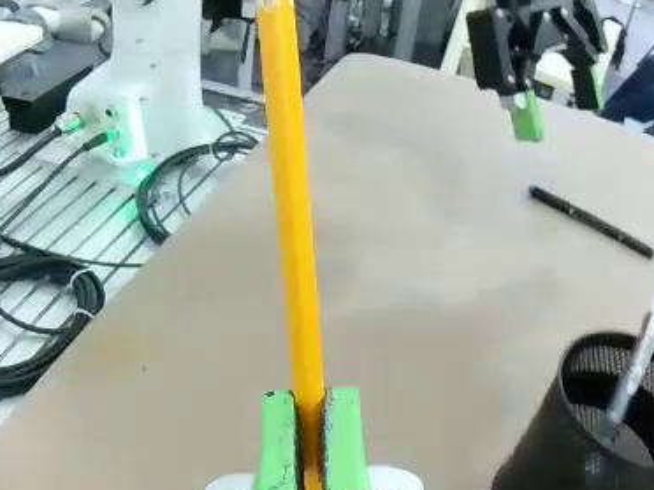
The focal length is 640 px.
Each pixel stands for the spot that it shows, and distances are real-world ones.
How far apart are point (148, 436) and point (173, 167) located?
0.481 meters

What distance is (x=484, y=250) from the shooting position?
49.4 cm

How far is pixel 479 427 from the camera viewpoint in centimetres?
35.3

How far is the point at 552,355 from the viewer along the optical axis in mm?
407

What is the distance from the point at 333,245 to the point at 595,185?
30.9 centimetres

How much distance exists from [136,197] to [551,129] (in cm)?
48.4

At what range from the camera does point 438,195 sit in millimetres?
549

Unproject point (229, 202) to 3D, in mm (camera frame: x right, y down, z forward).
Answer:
(-77, -34, 502)

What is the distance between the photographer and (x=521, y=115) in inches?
17.46

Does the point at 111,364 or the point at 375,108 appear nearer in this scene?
the point at 111,364

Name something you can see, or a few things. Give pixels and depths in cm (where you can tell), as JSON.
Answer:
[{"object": "white-grey pen", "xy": [639, 366], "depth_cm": 27.5}, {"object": "yellow pencil", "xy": [290, 172]}, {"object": "black mesh pen holder", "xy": [603, 445]}]

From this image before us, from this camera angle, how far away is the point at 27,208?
68.7 centimetres

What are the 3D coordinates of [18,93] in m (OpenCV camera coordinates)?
(-0.420, -0.214, 0.791)

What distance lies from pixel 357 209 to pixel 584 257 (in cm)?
19.5

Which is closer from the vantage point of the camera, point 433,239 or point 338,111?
point 433,239

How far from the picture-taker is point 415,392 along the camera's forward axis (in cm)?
36.9

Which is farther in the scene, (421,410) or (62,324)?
(62,324)

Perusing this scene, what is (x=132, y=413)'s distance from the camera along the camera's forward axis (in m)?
0.331
